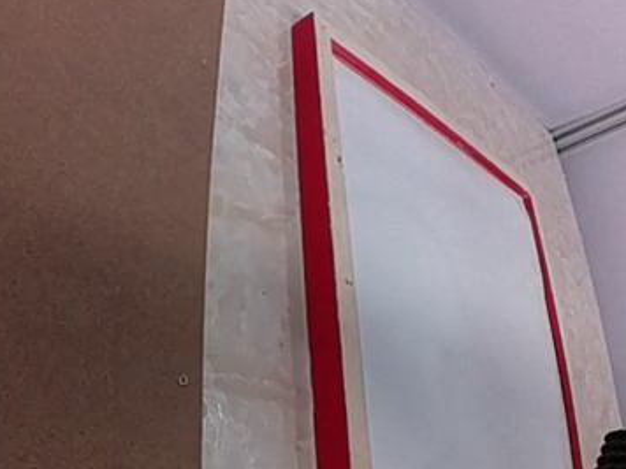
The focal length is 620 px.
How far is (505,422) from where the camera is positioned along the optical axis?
1.419 feet

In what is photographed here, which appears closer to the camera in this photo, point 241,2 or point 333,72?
point 241,2

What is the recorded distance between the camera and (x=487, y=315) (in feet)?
1.535

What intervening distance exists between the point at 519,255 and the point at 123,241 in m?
0.419

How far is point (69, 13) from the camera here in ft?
0.845

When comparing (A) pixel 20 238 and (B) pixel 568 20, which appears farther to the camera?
(B) pixel 568 20

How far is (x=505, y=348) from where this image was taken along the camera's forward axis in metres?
0.475

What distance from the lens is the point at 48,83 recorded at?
0.778ft

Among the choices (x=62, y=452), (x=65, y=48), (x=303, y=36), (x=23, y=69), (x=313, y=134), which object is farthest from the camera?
(x=303, y=36)

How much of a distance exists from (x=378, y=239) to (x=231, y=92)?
0.130 metres

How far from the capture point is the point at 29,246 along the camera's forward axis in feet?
0.679

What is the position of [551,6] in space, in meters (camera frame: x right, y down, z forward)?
(0.276, -0.270, 0.659)

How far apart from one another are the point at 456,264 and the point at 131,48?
0.286 meters

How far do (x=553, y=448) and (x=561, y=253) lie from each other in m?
0.281

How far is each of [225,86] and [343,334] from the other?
0.146 metres

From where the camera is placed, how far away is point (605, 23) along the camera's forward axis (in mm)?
684

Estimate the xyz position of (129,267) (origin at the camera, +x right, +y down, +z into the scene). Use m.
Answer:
(-0.072, 0.013, 0.237)

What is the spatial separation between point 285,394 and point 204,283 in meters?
0.066

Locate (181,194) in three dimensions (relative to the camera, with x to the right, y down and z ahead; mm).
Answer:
(-58, -18, 272)

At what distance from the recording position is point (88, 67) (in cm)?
25.6

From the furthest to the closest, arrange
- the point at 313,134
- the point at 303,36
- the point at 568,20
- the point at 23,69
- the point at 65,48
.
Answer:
the point at 568,20 > the point at 303,36 > the point at 313,134 > the point at 65,48 > the point at 23,69

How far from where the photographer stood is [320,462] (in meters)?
0.279

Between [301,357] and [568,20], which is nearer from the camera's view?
[301,357]
